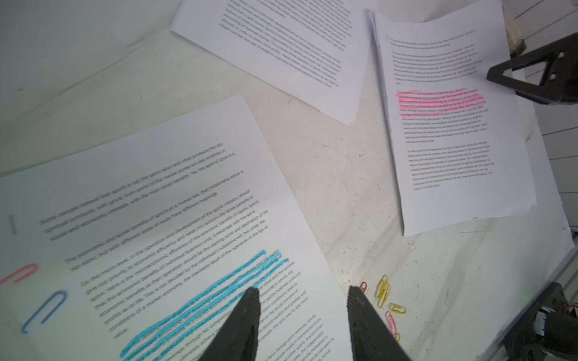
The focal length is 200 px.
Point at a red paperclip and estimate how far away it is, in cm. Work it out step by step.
Location: (390, 317)
Opposite edges: (386, 311), (396, 334)
Span in pixels = √((396 − 386)² + (334 − 311)²) = 25 px
Real span ≈ 3.0 cm
Distance from the camera = focal length × real span / span in pixels = 200 × 3.0 / 25 = 24.0 cm
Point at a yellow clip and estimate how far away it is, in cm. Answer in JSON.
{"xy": [380, 288], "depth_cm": 25.1}
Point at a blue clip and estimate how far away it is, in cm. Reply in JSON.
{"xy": [59, 292], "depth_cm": 14.5}
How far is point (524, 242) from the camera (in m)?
0.382
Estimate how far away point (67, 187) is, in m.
0.153
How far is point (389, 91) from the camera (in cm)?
29.0
